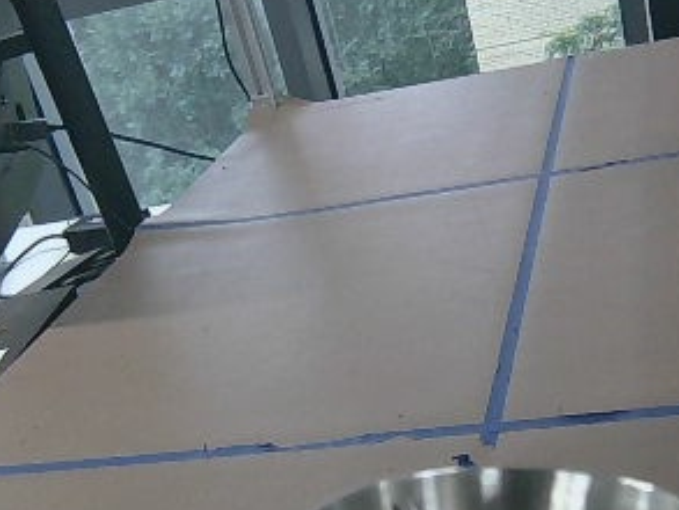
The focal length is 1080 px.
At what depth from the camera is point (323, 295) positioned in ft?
2.69

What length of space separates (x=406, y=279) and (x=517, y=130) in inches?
13.01

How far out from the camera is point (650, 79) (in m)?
1.12

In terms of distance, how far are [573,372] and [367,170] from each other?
0.50 metres

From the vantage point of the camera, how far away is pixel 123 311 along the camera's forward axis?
0.90m

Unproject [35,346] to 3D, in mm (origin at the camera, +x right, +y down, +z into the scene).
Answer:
(-240, 73, 872)

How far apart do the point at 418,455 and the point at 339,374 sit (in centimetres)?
12.3

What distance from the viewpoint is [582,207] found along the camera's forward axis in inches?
33.49

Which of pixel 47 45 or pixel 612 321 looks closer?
pixel 612 321

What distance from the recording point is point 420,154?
3.561 feet

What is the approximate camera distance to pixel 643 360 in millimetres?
614

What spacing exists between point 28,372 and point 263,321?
0.597 ft

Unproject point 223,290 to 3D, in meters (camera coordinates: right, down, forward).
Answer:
(-0.093, 0.030, 0.883)

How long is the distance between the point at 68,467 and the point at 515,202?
0.42 metres

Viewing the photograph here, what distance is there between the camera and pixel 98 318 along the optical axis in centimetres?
89.3

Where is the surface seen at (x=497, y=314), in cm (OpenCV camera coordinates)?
(10.6, 4.0, 71.7)

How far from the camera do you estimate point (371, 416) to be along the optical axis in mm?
637

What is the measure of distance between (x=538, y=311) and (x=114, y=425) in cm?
28.8

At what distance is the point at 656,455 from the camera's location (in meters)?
0.53
